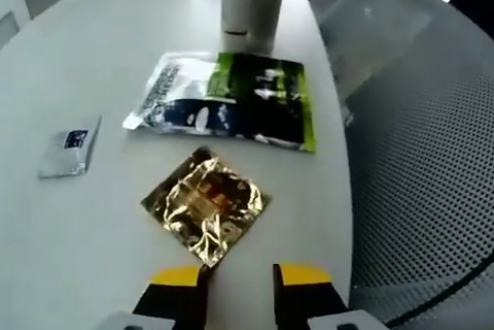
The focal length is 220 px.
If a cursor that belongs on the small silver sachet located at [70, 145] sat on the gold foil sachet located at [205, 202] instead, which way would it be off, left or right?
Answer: right
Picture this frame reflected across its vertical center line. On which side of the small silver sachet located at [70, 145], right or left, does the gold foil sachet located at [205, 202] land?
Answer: left
